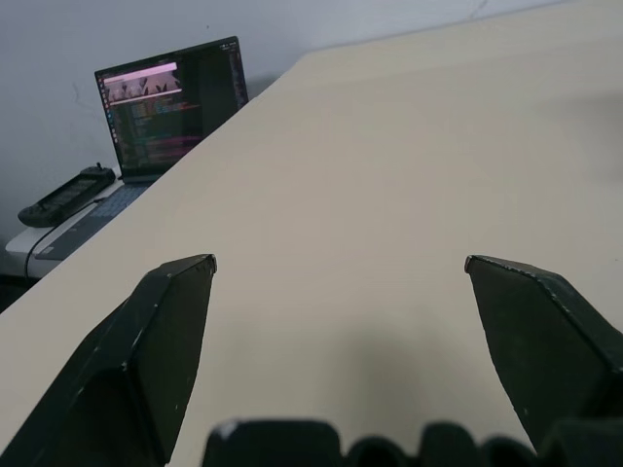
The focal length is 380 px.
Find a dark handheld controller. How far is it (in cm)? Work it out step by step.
Pixel: (69, 194)
Endpoints: (27, 226), (112, 169)
Size in pixels = √((112 - 27)² + (226 - 169)²) = 102 px
Real size ≈ 19.4 cm
Distance = focal length × real size / size in pixels = 380 × 19.4 / 102 = 72.3 cm
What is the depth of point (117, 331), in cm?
6.3
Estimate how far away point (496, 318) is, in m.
0.089
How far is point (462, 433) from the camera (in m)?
0.057
